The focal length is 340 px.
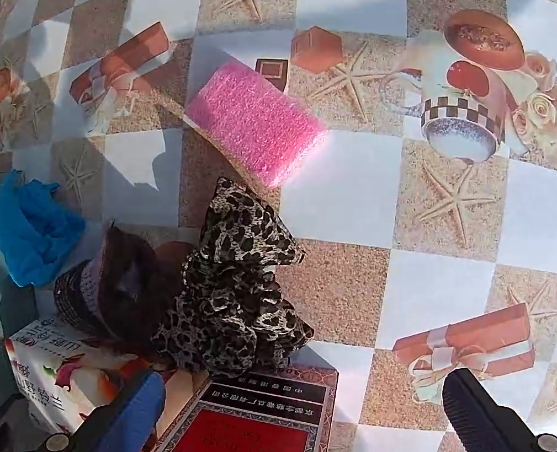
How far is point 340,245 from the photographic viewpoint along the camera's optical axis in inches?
7.58

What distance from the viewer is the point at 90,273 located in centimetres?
18.3

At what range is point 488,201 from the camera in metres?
0.17

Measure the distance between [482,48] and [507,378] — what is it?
21.5 cm

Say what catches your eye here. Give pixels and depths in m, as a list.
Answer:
- pink sponge (257,131): 0.175 m
- crumpled blue cloth (35,227): 0.195 m
- tissue pack (63,376): 0.180 m
- leopard scrunchie (234,299): 0.172 m

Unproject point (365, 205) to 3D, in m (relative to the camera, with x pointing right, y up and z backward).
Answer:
(0.048, 0.012, -0.186)

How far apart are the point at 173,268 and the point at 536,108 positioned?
25.3 cm

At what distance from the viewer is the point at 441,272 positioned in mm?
181

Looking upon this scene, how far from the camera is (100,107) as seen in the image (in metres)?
0.22

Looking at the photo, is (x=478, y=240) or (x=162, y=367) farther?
(x=162, y=367)

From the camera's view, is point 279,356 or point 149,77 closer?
point 279,356

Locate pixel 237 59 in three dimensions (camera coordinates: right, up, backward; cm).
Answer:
(-2.7, 10.4, -19.2)

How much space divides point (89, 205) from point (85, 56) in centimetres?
12.2

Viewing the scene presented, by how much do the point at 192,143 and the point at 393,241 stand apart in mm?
135

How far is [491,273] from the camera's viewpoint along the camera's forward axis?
0.567ft

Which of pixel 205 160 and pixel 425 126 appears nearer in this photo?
pixel 425 126

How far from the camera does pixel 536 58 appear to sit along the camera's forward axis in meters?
0.15

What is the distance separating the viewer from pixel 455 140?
17.0cm
